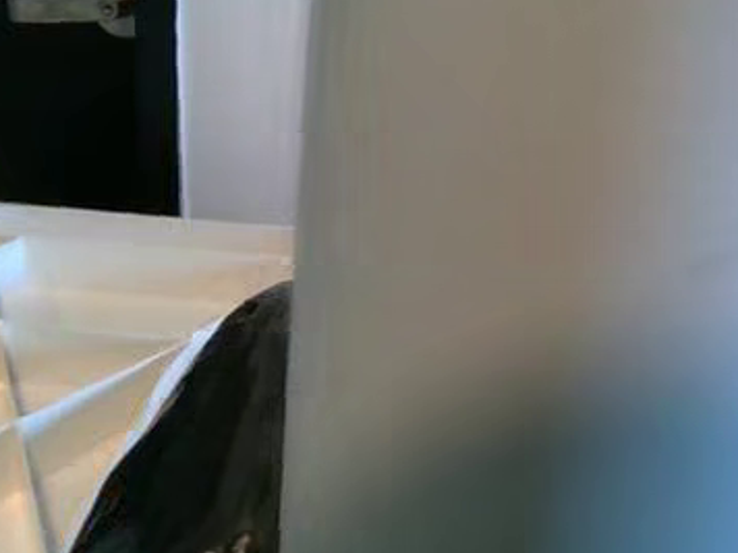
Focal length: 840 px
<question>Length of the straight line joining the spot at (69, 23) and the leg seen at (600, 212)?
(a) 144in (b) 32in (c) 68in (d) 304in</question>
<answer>b</answer>
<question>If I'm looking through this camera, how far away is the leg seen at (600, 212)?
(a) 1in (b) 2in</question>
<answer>b</answer>
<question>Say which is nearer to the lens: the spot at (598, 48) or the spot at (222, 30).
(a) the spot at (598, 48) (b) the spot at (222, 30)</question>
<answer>a</answer>
